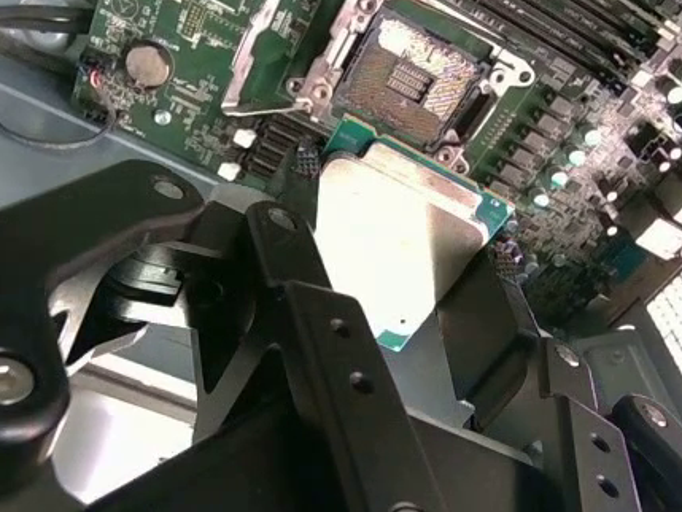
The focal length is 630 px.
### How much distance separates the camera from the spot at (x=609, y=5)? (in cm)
27.5 cm

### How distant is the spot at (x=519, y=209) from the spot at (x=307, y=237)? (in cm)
24.6 cm

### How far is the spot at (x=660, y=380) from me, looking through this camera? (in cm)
29.5 cm

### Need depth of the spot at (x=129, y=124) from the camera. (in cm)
31.9 cm

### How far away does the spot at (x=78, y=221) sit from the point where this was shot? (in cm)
9.1 cm

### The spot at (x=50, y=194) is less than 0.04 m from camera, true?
No

